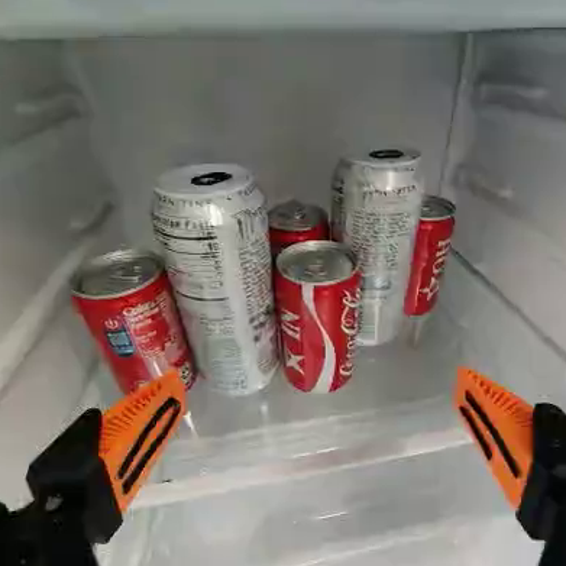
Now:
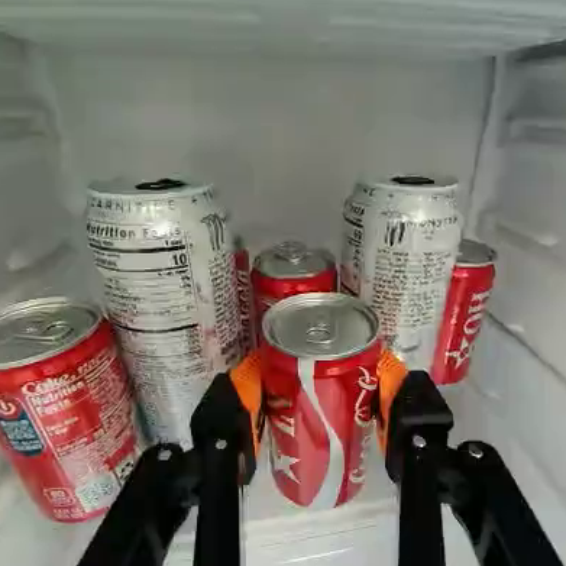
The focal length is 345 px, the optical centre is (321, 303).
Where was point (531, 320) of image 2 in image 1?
[494, 261]
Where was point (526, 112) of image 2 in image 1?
[492, 78]
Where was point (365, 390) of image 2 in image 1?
[348, 306]
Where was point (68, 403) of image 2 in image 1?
[150, 321]
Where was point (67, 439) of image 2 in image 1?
[149, 346]
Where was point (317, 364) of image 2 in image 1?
[315, 288]
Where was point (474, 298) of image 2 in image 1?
[439, 245]
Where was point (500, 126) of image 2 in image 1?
[470, 89]
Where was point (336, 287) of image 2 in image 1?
[328, 236]
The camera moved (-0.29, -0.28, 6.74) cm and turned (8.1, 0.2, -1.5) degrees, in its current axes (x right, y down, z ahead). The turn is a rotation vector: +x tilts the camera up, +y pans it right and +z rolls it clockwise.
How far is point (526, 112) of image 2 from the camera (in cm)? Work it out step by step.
In image 1: (492, 78)
Lens distortion: small
With the camera's turn undone = (492, 78) rotated by (-8.1, -0.2, 1.5) degrees = (483, 146)
Parallax in x = 483 - 526 = -43 px
Pixels from centre = 483 - 321 = 162 px
Depth = (focal length × move right - pixels from centre × move ahead) / parallax = (345 × (-0.29) - 162 × 6.74) / (-43) = (-100.05 - 1091.88) / (-43) = -1191.93 / (-43) = 27.7 cm
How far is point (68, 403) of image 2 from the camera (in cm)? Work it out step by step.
In image 1: (150, 321)
Lens distortion: small
With the camera's turn undone = (150, 321) rotated by (-8.1, -0.2, 1.5) degrees = (145, 366)
Parallax in x = 145 - 68 = 77 px
Pixels from centre = 145 - 321 = -176 px
Depth = (focal length × move right - pixels from centre × move ahead) / parallax = (345 × (-0.29) - (-176) × 6.74) / 77 = (-100.05 - (-1186.24)) / 77 = 1086.19 / 77 = 14.1 cm
